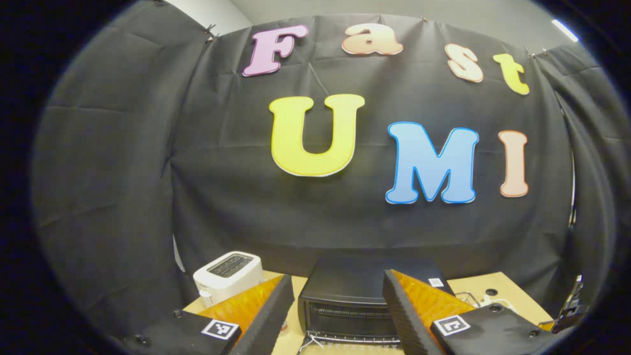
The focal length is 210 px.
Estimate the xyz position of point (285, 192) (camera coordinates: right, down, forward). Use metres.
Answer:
(-0.111, 0.063, 0.740)

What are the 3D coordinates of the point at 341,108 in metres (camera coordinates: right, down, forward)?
(0.088, -0.285, 0.699)

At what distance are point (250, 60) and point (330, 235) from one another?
953mm

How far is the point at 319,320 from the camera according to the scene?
1.327 feet

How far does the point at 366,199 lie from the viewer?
27.14 inches

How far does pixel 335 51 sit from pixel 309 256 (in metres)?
0.946

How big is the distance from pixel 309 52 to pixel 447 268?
1.172 metres

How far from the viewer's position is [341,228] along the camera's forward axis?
27.71 inches

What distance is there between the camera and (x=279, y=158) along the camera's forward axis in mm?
738

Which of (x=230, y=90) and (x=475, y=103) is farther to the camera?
(x=230, y=90)

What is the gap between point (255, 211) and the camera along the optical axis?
0.766 m

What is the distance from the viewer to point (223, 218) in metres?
0.792

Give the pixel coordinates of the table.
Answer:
(502,288)

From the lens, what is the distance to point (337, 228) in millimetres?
706

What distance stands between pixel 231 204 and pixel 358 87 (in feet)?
2.346

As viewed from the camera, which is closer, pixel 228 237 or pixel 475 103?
pixel 475 103

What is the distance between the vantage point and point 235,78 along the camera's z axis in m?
0.804
